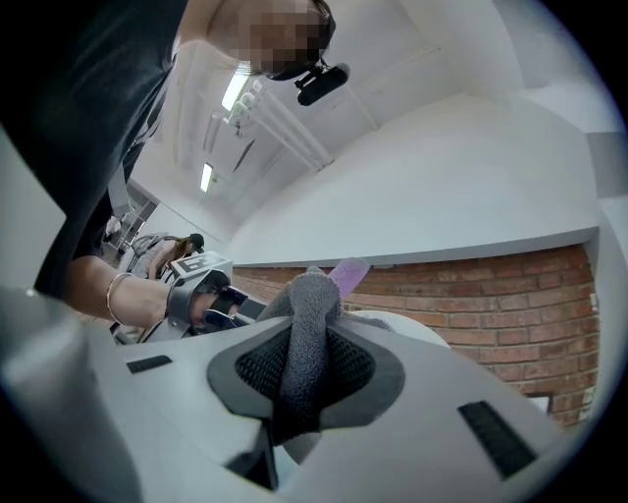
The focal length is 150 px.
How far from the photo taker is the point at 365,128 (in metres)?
1.46

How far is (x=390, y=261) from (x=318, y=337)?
2.167 ft

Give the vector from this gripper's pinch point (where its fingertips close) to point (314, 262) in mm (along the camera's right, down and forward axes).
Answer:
(41, 59, 861)

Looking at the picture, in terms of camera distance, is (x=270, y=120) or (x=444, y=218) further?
(x=270, y=120)

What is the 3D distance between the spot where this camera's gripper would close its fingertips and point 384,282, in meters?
0.69

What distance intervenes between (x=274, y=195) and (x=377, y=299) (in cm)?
300.4

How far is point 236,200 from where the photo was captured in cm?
378.2

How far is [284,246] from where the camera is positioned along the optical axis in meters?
1.37

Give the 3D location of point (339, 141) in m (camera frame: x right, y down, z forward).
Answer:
(0.401, -1.399, 1.740)

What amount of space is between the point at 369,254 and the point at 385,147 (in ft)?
3.40

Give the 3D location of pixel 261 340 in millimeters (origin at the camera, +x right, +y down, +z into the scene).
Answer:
(-24, 49, 66)

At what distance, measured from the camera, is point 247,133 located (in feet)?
5.73

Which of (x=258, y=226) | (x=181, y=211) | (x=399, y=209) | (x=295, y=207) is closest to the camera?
(x=399, y=209)

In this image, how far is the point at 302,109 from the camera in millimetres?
1510

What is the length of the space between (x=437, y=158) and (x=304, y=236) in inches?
41.29

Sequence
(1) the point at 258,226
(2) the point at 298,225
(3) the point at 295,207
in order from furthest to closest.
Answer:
1. (1) the point at 258,226
2. (3) the point at 295,207
3. (2) the point at 298,225

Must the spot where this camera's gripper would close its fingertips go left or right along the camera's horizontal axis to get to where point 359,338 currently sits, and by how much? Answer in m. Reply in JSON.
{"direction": "right", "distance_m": 0.033}

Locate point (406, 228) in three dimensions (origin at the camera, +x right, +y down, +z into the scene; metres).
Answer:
(0.431, -0.077, 0.584)

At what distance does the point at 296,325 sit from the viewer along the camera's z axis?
84 mm

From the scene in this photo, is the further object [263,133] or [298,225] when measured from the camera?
[263,133]

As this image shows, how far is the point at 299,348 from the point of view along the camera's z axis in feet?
0.26

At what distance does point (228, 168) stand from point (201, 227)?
2466 millimetres

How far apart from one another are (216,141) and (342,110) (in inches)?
80.19

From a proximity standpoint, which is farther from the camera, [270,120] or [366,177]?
[270,120]

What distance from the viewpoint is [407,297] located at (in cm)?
55.5

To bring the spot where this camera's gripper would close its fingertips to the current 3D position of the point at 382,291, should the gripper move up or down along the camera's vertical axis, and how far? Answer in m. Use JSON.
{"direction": "down", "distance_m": 0.167}

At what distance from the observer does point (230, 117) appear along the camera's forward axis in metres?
1.42
